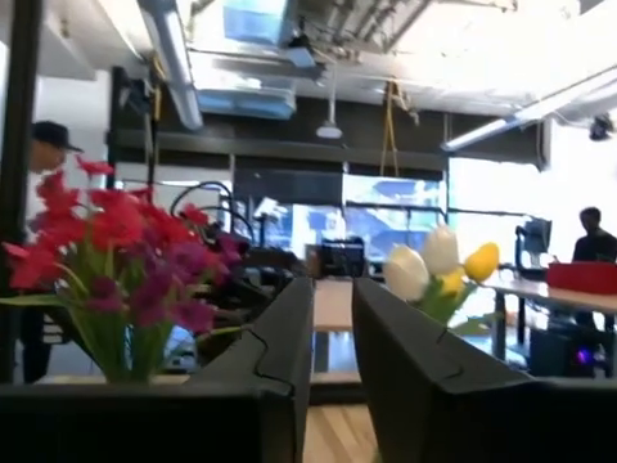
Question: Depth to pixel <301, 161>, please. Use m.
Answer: 5.145 meters

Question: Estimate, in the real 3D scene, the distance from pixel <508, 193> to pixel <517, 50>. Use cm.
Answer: 201.2 centimeters

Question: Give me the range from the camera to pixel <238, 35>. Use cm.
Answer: 333.2 centimeters

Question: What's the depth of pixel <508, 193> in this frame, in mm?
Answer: 5391 millimeters

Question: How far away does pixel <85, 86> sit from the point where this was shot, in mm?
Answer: 4584 millimeters

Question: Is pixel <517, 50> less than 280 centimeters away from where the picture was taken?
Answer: no

